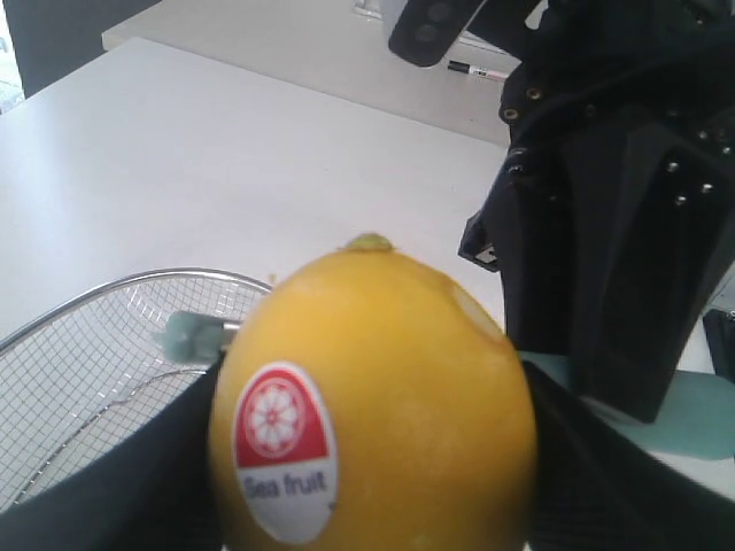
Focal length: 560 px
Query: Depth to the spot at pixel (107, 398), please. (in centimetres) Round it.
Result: 38 centimetres.
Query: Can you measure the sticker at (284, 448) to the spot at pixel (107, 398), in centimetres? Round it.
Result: 35 centimetres.
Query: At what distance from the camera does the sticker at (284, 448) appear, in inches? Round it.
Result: 3 inches.
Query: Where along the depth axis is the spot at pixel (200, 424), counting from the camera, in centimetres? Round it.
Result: 9 centimetres.
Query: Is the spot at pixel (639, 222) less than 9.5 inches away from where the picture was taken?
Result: Yes.
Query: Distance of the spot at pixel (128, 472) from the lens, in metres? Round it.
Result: 0.08 metres.
